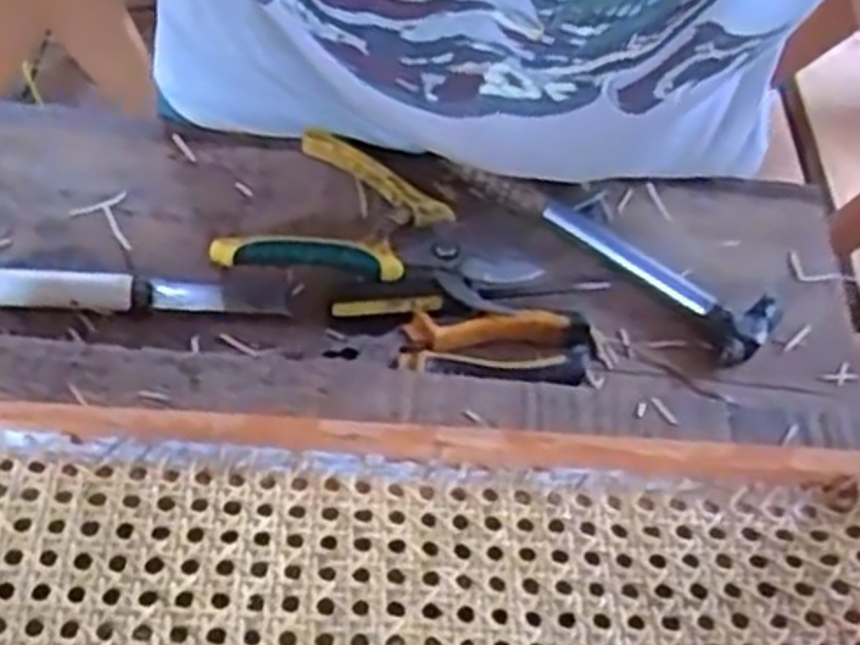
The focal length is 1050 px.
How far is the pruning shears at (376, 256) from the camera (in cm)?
63.5
